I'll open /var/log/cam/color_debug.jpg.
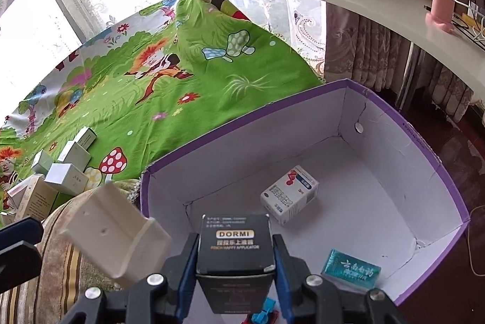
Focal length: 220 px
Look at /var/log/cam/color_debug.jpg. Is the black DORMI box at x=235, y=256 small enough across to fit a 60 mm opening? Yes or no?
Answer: Yes.
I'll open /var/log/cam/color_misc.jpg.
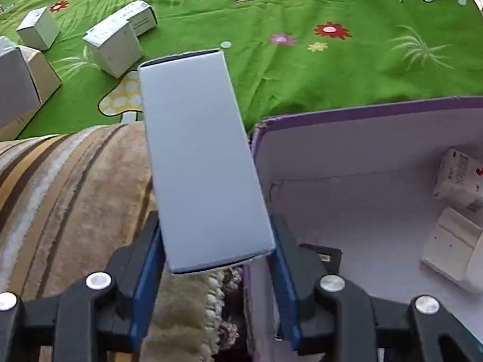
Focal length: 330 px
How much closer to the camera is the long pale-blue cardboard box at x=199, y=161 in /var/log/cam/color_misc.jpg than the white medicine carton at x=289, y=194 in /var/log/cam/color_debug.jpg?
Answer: 153 mm.
